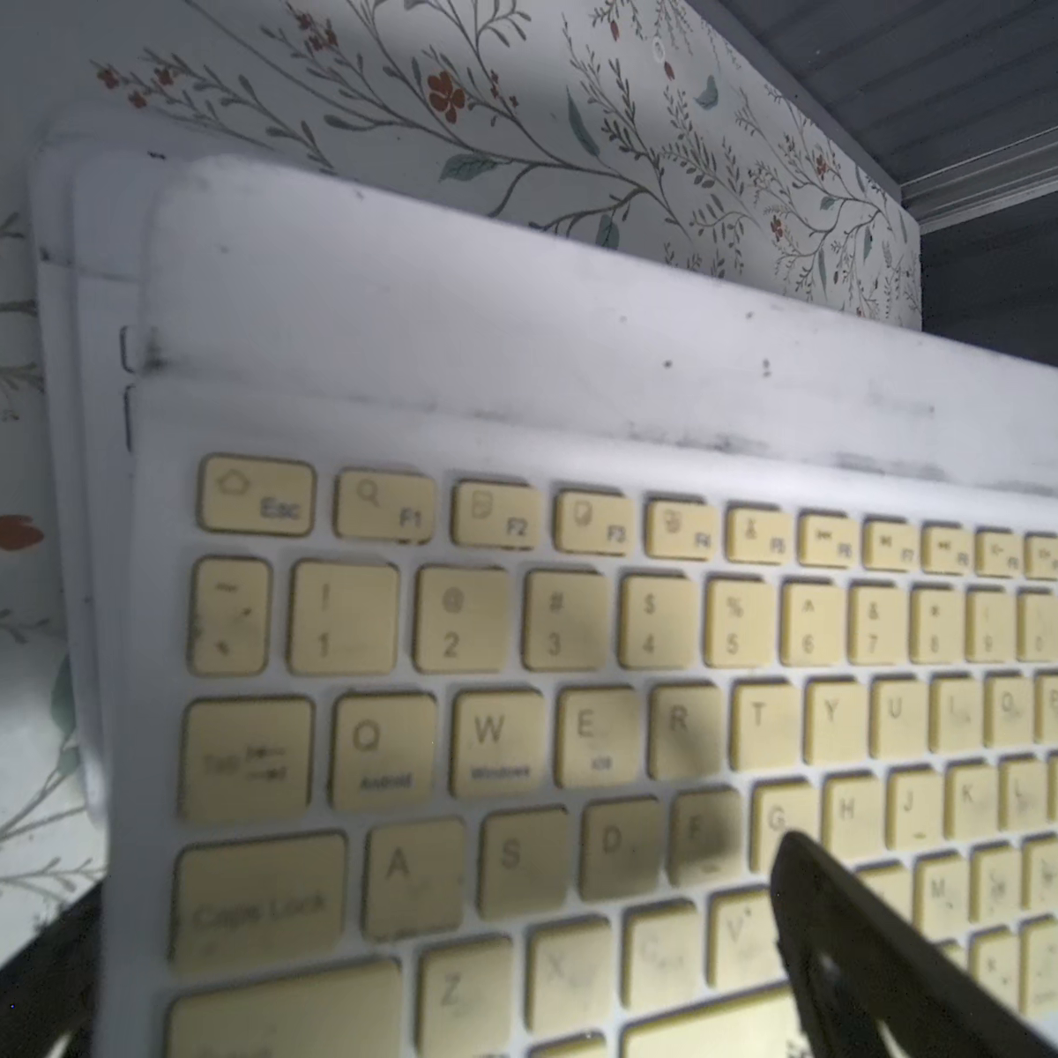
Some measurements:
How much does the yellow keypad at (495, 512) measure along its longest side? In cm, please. 1.3 cm.
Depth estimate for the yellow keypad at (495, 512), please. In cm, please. 8.7 cm.
